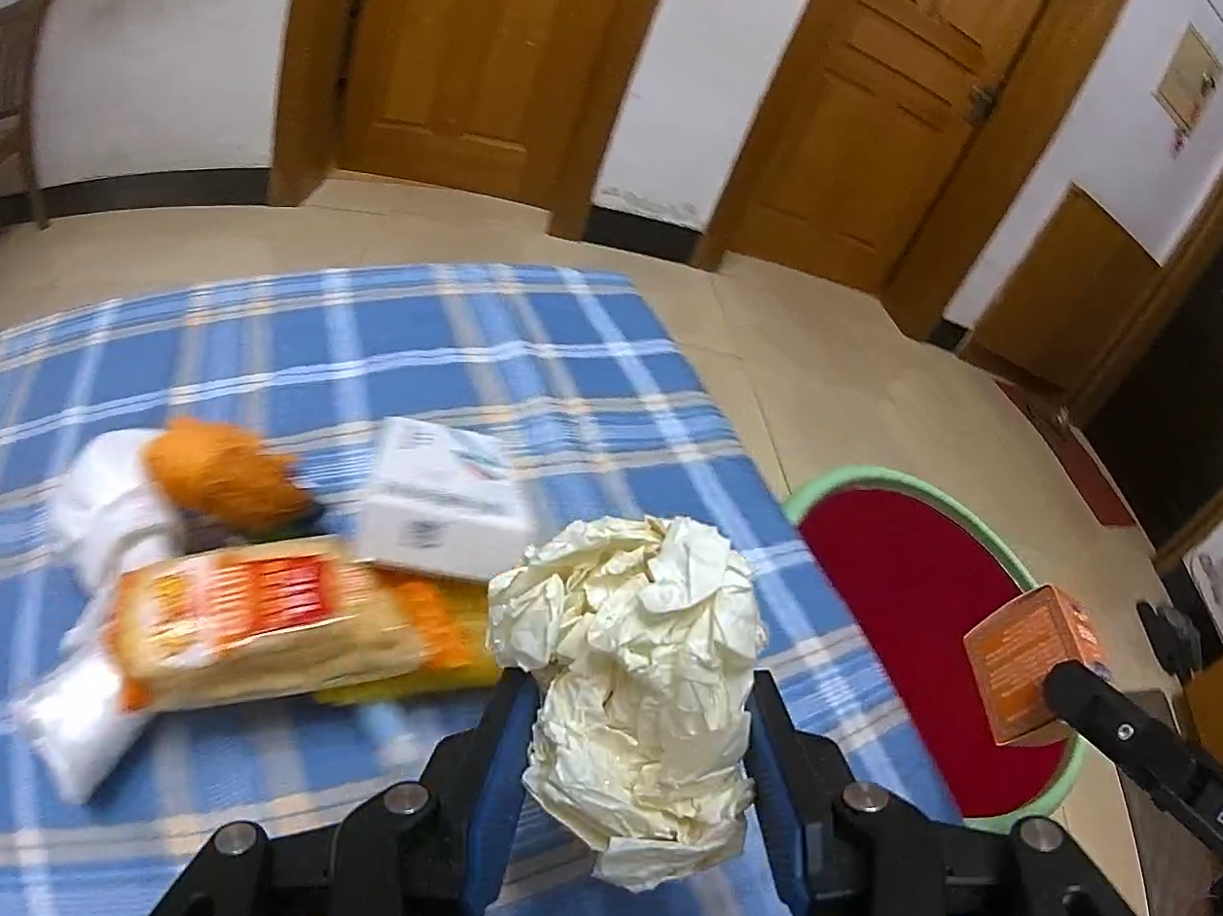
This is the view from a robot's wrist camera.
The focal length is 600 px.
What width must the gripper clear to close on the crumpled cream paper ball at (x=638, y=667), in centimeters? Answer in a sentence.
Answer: Side to side, the width of the crumpled cream paper ball at (x=638, y=667) is about 4.1 cm.
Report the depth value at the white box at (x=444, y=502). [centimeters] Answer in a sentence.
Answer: Looking through the camera, the white box at (x=444, y=502) is about 15.6 cm away.
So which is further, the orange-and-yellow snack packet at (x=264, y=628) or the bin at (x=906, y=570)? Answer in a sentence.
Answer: Between the orange-and-yellow snack packet at (x=264, y=628) and the bin at (x=906, y=570), the one lying at greater depth is the bin.
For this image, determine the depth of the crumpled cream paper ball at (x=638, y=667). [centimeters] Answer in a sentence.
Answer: The crumpled cream paper ball at (x=638, y=667) lies at roughly 9.6 cm from the camera.
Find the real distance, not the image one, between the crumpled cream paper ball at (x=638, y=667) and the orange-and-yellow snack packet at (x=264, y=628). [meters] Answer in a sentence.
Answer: Measured in 3D, the distance from the crumpled cream paper ball at (x=638, y=667) to the orange-and-yellow snack packet at (x=264, y=628) is 0.097 m.
